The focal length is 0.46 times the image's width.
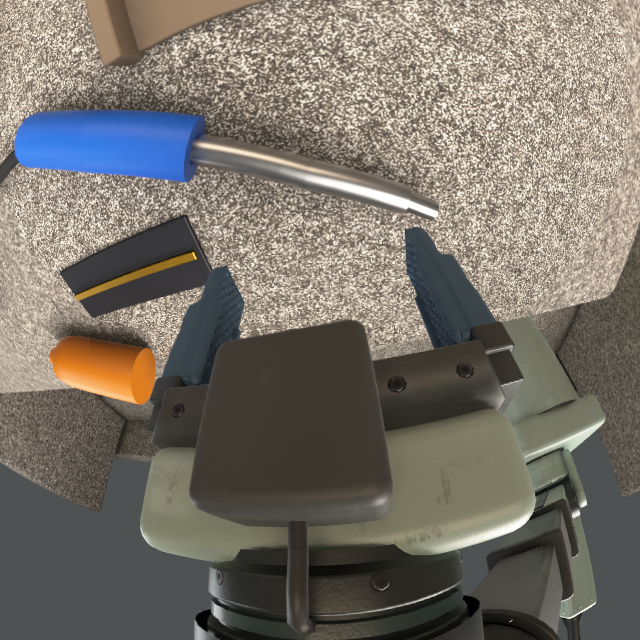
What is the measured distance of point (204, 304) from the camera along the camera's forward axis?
128 millimetres

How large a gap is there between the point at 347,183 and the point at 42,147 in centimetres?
21.5

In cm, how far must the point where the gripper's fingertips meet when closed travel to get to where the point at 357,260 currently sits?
10.1

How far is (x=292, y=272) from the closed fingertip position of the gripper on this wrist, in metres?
0.102

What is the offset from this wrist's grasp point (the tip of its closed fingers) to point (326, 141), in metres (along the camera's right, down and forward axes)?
(0.005, -0.095, 0.022)

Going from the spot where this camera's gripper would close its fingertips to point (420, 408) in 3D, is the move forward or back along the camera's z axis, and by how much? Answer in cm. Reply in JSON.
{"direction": "back", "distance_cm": 9.4}

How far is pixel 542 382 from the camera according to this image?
570mm

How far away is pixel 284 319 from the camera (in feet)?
0.960

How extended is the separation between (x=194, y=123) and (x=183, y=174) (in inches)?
1.27

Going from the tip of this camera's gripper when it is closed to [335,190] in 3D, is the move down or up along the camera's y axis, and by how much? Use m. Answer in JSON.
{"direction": "up", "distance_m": 0.053}

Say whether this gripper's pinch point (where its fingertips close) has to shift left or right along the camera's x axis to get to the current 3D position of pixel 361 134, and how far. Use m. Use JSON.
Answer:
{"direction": "right", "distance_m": 0.030}

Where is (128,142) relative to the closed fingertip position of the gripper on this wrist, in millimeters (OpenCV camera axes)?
(-112, -76, -31)

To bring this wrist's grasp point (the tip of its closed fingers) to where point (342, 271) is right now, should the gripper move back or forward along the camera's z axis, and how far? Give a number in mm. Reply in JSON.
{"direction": "forward", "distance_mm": 100}

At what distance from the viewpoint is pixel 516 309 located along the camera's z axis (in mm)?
295

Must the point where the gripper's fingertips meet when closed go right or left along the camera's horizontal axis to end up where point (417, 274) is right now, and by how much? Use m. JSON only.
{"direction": "right", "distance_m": 0.047}

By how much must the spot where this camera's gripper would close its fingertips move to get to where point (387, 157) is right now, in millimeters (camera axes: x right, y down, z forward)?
(49, -89, 30)

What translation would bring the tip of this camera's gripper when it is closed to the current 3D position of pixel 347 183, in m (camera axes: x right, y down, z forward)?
(0.018, -0.057, 0.014)

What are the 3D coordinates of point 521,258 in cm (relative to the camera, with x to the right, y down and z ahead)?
(20.5, -6.3, 24.6)

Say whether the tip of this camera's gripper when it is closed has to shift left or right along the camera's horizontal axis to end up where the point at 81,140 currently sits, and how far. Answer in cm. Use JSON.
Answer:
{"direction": "left", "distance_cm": 14.6}
